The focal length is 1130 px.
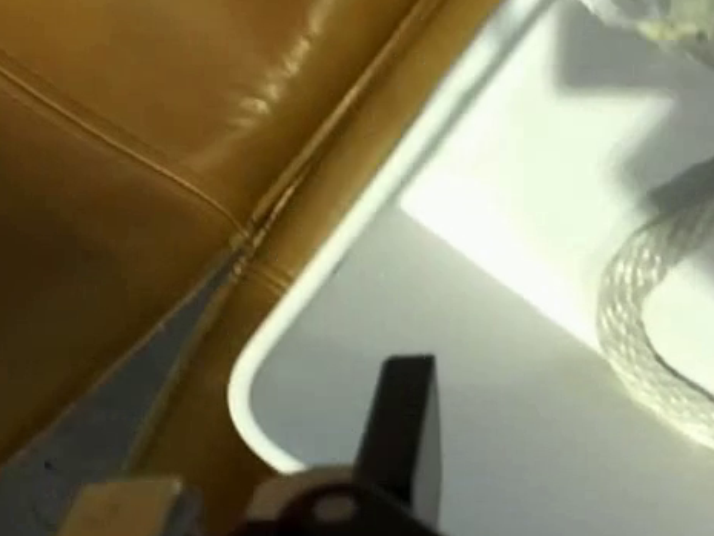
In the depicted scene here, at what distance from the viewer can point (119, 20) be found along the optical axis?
45.7cm

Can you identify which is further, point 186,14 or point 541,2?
point 186,14

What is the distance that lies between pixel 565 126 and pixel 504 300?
79 millimetres

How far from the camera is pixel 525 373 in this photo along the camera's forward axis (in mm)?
447

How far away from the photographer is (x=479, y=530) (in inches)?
14.21

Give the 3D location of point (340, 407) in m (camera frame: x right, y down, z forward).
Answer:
(-0.004, 0.044, 0.360)

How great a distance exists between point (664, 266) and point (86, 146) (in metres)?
0.231

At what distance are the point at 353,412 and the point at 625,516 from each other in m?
0.123

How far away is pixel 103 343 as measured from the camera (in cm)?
40.5

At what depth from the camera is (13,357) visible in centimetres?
38.8

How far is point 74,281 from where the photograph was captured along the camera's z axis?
0.417 meters

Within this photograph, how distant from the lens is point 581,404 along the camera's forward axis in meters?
0.453

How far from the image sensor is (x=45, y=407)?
379 mm

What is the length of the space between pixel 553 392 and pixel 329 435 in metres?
0.135

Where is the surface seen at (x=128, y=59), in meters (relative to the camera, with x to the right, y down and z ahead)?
(-0.087, -0.081, 0.460)

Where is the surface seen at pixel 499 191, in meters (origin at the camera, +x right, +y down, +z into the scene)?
(0.058, -0.031, 0.454)

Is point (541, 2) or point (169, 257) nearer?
point (541, 2)

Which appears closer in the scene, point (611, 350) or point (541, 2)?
point (541, 2)

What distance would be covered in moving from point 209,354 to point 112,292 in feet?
0.150

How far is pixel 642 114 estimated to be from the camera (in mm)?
425

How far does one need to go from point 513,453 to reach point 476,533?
50 mm
